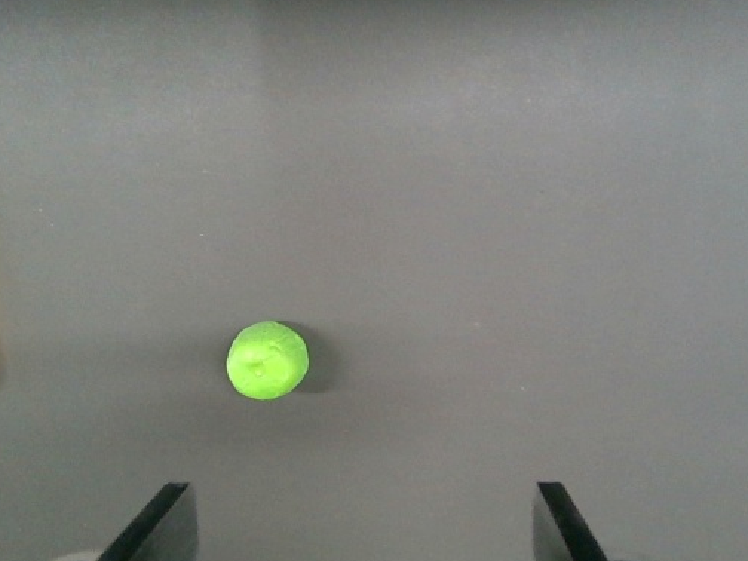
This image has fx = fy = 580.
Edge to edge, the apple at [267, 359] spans 8.0 cm.
